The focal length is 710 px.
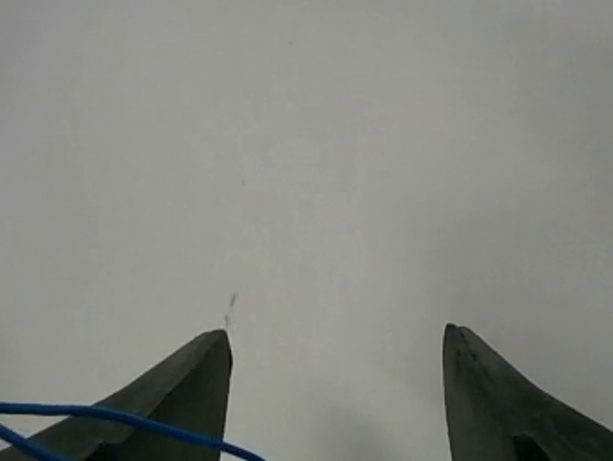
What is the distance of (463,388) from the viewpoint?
12.0cm

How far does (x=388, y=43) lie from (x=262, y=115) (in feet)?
0.19

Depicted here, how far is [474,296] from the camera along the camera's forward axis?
0.19 metres

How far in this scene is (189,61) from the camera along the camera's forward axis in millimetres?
311

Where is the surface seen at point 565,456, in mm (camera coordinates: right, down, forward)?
(30, 26, 78)

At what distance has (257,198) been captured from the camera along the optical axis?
26.3 centimetres

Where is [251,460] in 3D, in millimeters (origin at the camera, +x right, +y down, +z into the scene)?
(-18, 75, 232)

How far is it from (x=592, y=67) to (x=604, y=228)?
0.146 ft

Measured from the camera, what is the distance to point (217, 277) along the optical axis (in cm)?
26.9

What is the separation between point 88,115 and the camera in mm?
359

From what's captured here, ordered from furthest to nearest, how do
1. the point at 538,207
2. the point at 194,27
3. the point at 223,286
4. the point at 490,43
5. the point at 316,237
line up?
the point at 194,27 → the point at 223,286 → the point at 316,237 → the point at 490,43 → the point at 538,207

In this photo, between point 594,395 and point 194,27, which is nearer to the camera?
point 594,395

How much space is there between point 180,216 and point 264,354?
0.255 feet

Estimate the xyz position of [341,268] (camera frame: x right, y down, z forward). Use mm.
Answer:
(11, 12, 228)

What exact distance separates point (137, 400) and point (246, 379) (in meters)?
0.14

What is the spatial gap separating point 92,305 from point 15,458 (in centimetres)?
24.4

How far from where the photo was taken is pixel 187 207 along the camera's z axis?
11.41 inches

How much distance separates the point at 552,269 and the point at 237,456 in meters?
0.12

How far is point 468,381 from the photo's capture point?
0.372ft

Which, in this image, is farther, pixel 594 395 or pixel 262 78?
pixel 262 78

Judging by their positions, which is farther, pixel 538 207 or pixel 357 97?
pixel 357 97

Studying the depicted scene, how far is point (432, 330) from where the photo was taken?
0.658ft

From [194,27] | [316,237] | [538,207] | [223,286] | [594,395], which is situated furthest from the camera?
[194,27]
